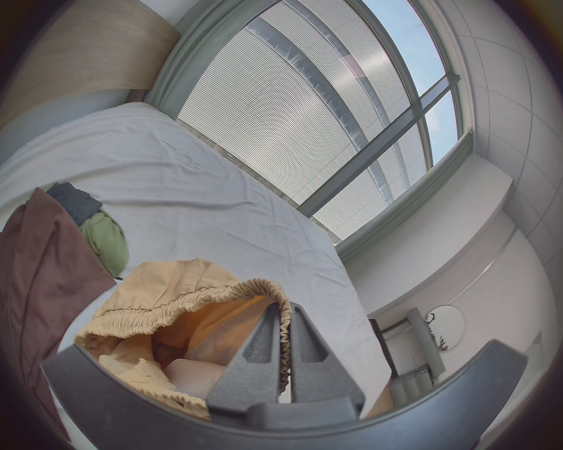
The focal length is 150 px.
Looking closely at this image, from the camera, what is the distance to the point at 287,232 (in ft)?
2.932

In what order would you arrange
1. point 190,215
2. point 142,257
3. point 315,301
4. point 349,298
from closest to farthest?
1. point 142,257
2. point 190,215
3. point 315,301
4. point 349,298

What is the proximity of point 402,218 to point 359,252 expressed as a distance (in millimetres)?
729

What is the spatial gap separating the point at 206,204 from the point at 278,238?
383 millimetres

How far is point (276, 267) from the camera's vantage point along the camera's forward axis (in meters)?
0.589

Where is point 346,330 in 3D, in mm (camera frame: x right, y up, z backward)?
(324, -527, -629)

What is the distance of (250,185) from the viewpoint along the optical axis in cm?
95.4

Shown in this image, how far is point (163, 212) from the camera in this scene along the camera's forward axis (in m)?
0.360

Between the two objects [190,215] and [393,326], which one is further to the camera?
[393,326]

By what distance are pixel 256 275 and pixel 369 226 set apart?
163.7 cm

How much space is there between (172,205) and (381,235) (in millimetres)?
2148

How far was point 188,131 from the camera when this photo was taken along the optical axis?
784mm

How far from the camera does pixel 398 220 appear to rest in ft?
5.448

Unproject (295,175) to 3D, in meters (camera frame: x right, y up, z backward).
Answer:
(0.127, 0.441, -1.317)

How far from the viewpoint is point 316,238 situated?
1.254 meters

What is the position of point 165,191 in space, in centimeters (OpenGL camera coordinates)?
(-36.5, 10.7, -40.2)

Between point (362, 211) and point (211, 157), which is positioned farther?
point (362, 211)

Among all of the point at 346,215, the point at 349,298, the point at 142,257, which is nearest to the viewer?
the point at 142,257

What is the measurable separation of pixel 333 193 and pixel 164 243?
1.354m

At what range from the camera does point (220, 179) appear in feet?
2.336

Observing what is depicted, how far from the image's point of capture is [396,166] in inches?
52.04

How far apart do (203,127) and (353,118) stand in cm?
119.1

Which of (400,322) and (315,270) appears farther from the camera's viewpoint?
(400,322)
